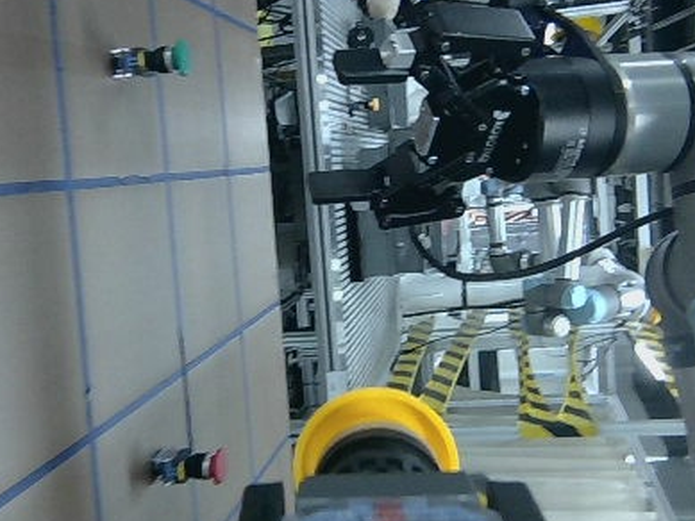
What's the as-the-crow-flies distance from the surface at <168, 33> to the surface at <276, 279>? approx. 54.8 centimetres
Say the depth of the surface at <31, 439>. approx. 68.5 centimetres
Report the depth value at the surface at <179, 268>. approx. 103.3 centimetres
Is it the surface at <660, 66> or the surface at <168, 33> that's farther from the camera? the surface at <168, 33>
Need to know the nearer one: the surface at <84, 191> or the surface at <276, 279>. the surface at <84, 191>
